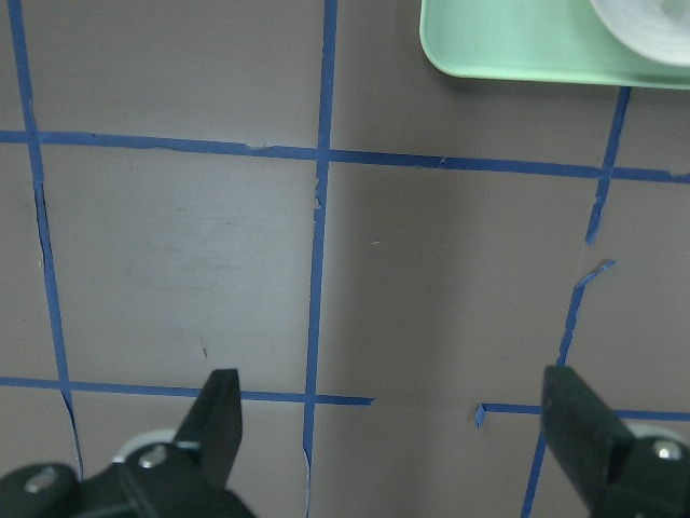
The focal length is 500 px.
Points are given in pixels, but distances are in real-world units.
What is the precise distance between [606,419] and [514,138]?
34.2 cm

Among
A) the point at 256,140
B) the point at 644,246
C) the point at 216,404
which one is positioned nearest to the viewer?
the point at 216,404

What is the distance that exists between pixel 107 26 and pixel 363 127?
21.2 centimetres

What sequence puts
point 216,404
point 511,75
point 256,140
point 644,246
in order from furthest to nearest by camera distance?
1. point 644,246
2. point 256,140
3. point 511,75
4. point 216,404

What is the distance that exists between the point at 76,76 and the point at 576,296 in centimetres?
46.6

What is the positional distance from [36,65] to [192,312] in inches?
9.29

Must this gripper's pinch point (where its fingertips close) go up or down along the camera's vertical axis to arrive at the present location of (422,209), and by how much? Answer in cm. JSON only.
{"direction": "up", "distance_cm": 8.0}

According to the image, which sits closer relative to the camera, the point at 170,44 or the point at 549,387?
the point at 549,387

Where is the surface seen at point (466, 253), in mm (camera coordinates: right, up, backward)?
(100, 4, -449)

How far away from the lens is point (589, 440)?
11.4 centimetres

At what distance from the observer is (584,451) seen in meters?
0.12

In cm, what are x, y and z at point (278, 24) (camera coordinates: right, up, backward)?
(-5.8, 17.9, -38.8)

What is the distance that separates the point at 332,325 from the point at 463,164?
18.6cm

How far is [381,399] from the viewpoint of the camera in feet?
1.64

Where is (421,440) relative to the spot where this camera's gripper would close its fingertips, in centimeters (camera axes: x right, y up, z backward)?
(5.7, -14.9, -35.6)

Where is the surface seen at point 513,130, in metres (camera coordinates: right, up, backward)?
(0.131, 0.105, -0.415)

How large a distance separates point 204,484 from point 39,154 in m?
0.42

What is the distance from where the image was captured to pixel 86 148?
415mm

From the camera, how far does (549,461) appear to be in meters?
0.52

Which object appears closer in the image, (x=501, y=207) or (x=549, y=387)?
(x=549, y=387)

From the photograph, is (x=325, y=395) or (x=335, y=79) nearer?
(x=335, y=79)

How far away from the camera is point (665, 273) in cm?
45.7

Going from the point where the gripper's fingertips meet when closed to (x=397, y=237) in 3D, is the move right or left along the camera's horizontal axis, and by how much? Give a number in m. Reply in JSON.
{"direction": "right", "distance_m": 0.027}

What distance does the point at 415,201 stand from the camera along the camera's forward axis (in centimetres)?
43.4

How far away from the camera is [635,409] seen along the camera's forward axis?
0.50 meters

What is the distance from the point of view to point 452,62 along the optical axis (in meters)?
0.40

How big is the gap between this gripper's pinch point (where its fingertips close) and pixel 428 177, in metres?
0.29
